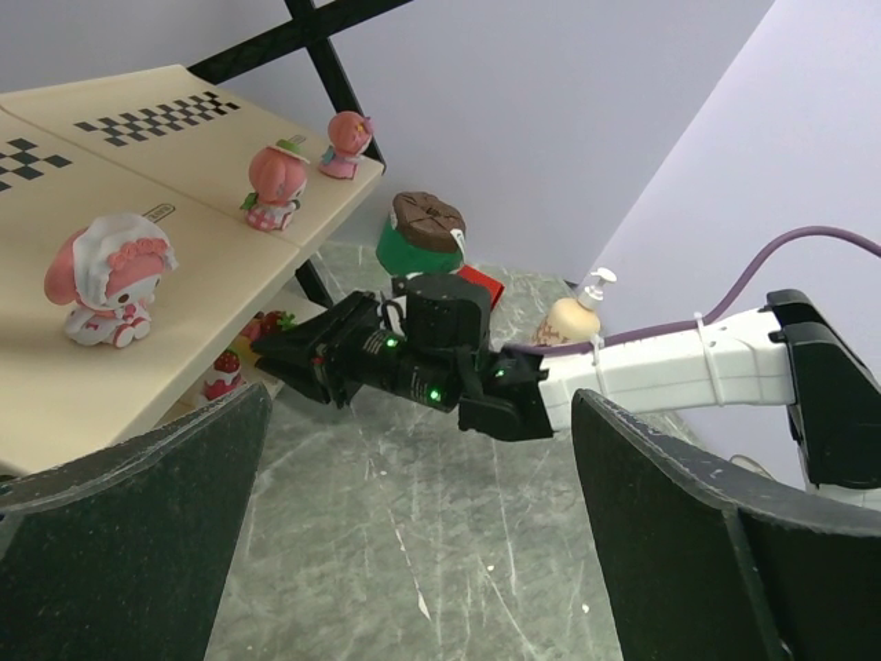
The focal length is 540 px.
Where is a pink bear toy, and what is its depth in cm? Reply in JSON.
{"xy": [108, 267], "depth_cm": 22.7}
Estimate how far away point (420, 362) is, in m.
0.480
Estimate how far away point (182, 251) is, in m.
0.334
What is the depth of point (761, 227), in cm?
86.6
